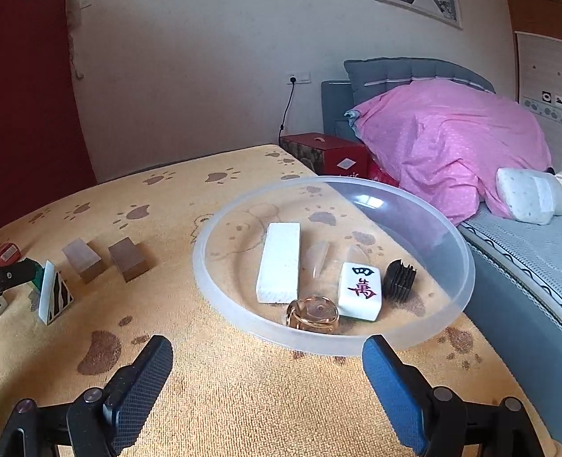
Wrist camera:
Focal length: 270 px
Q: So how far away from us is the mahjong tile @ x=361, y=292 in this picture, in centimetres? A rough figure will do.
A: Around 17 cm
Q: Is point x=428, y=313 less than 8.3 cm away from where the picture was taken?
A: No
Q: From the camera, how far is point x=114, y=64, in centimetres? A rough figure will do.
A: Around 122 cm
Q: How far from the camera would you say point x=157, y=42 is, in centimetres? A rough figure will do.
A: Around 125 cm
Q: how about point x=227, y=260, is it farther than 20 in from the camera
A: No
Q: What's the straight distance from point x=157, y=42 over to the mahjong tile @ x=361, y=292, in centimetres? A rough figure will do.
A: Around 178 cm
